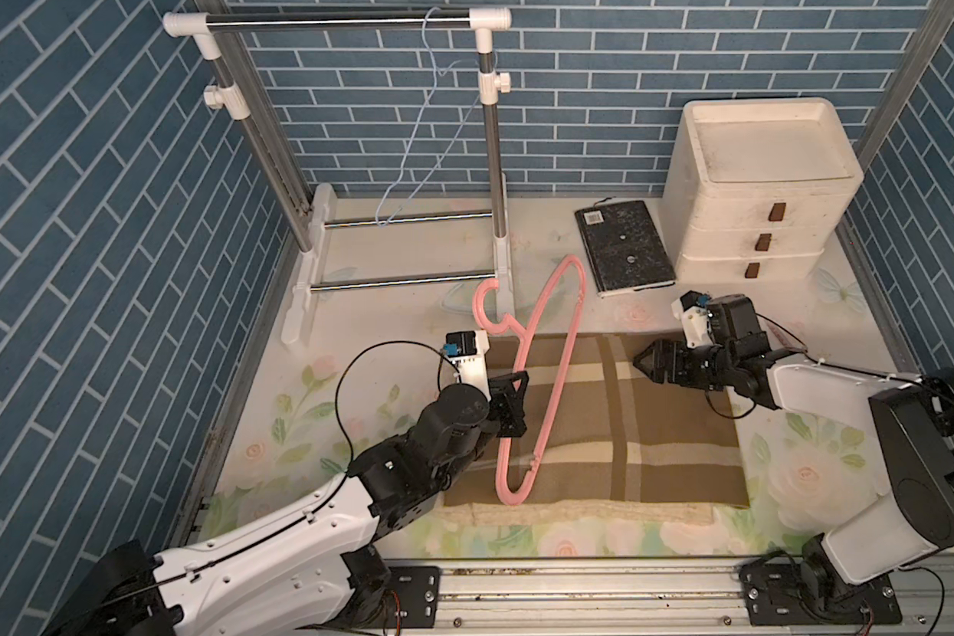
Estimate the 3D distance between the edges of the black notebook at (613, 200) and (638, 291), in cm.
21.8
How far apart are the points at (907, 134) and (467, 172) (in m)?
0.869
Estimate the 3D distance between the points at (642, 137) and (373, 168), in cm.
57.5
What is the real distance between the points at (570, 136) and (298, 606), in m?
0.876
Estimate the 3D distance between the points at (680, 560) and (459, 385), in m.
0.426
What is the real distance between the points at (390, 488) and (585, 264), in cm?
61.9
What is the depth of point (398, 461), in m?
0.611
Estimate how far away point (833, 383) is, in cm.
58.3
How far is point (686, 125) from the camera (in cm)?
97.9
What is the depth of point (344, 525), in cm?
53.4
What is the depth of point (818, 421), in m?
0.915
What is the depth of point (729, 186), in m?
0.910
